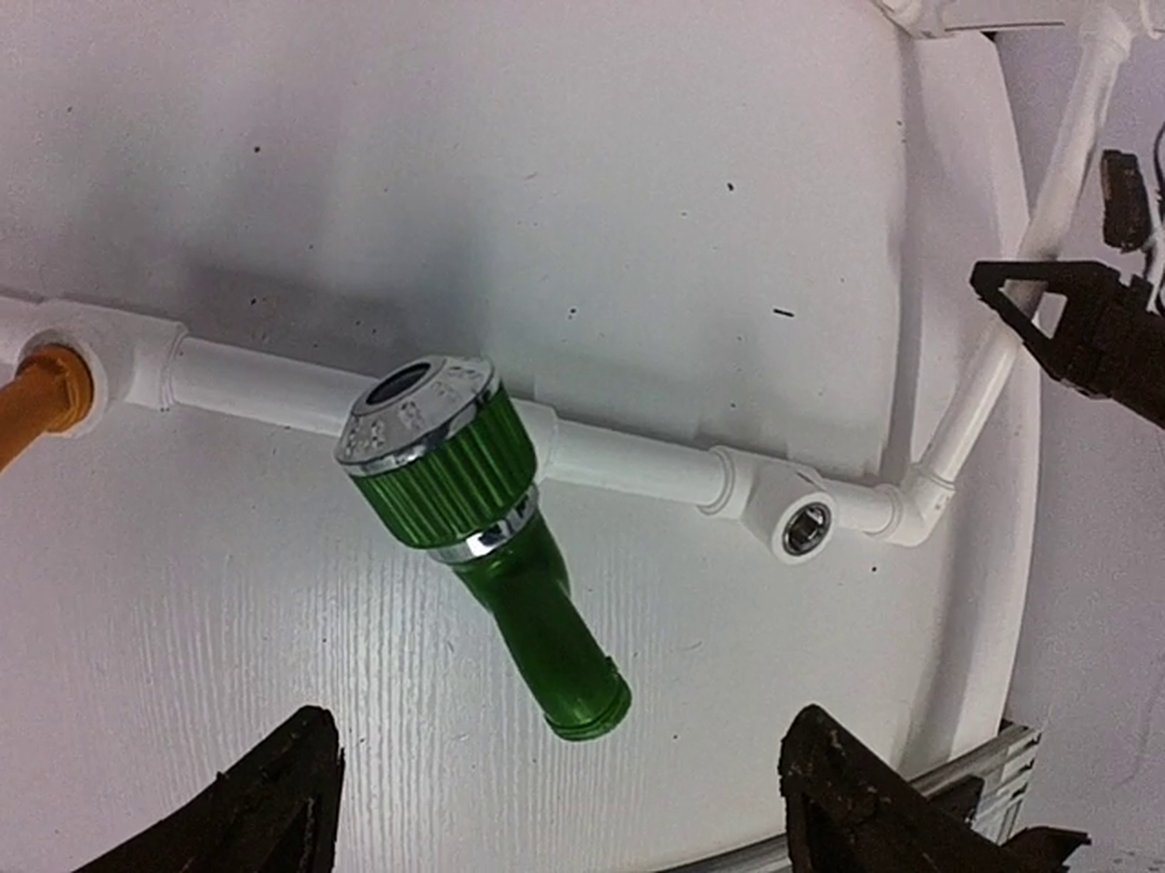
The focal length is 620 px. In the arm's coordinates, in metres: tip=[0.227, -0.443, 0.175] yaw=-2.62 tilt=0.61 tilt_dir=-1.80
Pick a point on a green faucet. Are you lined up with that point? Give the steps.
Green faucet: pixel (483, 546)
Where the gripper would land if lowered vertically: (391, 544)
Gap right in the image ≈ -0.002 m
Gap up in the image ≈ 0.027 m
Image right, in the arm's axes = (cos(yaw), sin(yaw)) = (cos(-2.62), sin(-2.62)) = (-0.867, -0.498)
Image up, in the arm's axes = (-sin(yaw), cos(yaw)) = (0.498, -0.867)
Move = gap right × image right + gap up × image up = -0.002 × (-0.867, -0.498) + 0.027 × (0.498, -0.867) = (0.015, -0.022) m
Goal = tip + move = (0.227, -0.443) + (0.015, -0.022) = (0.242, -0.465) m
Distance to move = √(0.015² + (-0.022)²) = 0.027 m
Lined up (within 0.02 m)? 0.027 ≥ 0.02, so no
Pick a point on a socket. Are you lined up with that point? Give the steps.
Socket: pixel (803, 530)
Where the gripper would land if lowered vertically: (391, 544)
Gap right in the image ≈ 0.169 m
Gap up in the image ≈ 0.002 m
Image right, in the arm's axes = (cos(yaw), sin(yaw)) = (cos(-2.62), sin(-2.62)) = (-0.867, -0.498)
Image up, in the arm's axes = (-sin(yaw), cos(yaw)) = (0.498, -0.867)
Move = gap right × image right + gap up × image up = 0.169 × (-0.867, -0.498) + 0.002 × (0.498, -0.867) = (-0.146, -0.086) m
Goal = tip + move = (0.227, -0.443) + (-0.146, -0.086) = (0.081, -0.529) m
Distance to move = √((-0.146)² + (-0.086)²) = 0.169 m
Lined up (within 0.02 m)? 0.169 ≥ 0.02, so no
